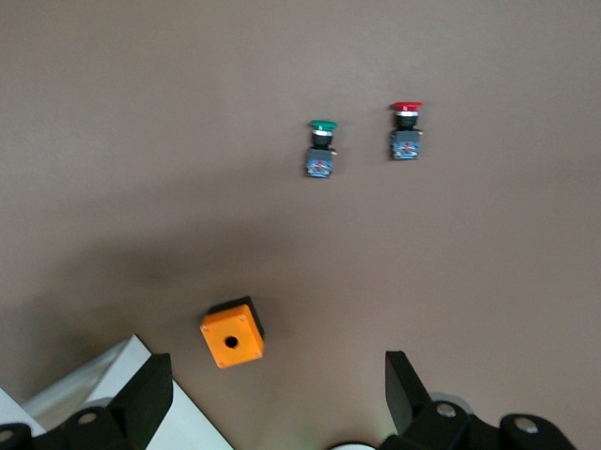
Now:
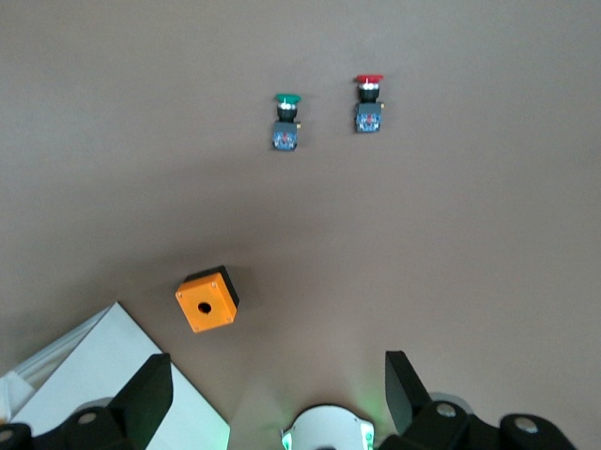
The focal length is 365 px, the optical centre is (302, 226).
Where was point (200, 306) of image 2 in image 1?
[227, 340]
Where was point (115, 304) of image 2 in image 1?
[133, 336]
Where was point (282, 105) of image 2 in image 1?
[317, 132]
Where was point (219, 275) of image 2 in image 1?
[246, 307]
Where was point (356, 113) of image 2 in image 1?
[393, 141]
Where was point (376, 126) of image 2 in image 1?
[413, 153]
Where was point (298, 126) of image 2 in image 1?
[333, 153]
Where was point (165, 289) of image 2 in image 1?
[188, 321]
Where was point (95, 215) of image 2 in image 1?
[117, 243]
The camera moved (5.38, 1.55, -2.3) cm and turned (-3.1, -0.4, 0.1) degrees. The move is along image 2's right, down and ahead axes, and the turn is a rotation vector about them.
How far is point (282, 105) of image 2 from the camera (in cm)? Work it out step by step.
Match in image 1: (317, 132)
Lens distortion: small
Corrected for the turn = (317, 132) rotated by (3.1, 0.4, -0.1) degrees = (320, 111)
Disparity in x = 320 - 282 = 38 px
Pixels from centre = 320 - 302 = 18 px
Depth = (focal length × move right - pixels from centre × move ahead) / disparity = (365 × 5.38 - 18 × (-2.3)) / 38 = (1963.7 - (-41.4)) / 38 = 2005.1 / 38 = 52.8 cm
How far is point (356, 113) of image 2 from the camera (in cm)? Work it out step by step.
Match in image 1: (393, 141)
Lens distortion: small
Corrected for the turn = (393, 141) rotated by (3.1, 0.4, -0.1) degrees = (397, 120)
Disparity in x = 397 - 356 = 41 px
Pixels from centre = 397 - 302 = 95 px
Depth = (focal length × move right - pixels from centre × move ahead) / disparity = (365 × 5.38 - 95 × (-2.3)) / 41 = (1963.7 - (-218.5)) / 41 = 2182.2 / 41 = 53.2 cm
